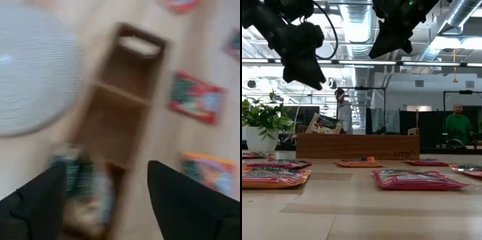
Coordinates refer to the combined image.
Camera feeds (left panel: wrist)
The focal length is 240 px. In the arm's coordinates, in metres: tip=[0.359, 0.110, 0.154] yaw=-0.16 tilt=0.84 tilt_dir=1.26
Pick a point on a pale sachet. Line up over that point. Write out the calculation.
Pale sachet: at (86, 189)
Where the gripper would land: (84, 205)
Gap right in the picture ≈ 0.002 m
Gap up in the picture ≈ 0.012 m
Picture right, in the arm's axes = (cos(yaw), sin(yaw)) = (cos(-0.16), sin(-0.16)) = (0.987, -0.159)
Picture up, in the arm's axes = (-sin(yaw), cos(yaw)) = (0.159, 0.987)
Move = gap right × picture right + gap up × picture up = 0.002 × (0.987, -0.159) + 0.012 × (0.159, 0.987) = (0.004, 0.012) m
Goal = tip + move = (0.359, 0.110) + (0.004, 0.012) = (0.363, 0.122) m
Distance to move = √(0.004² + 0.012²) = 0.013 m
Lined up before moving (within 0.02 m)? 0.013 < 0.02, so yes
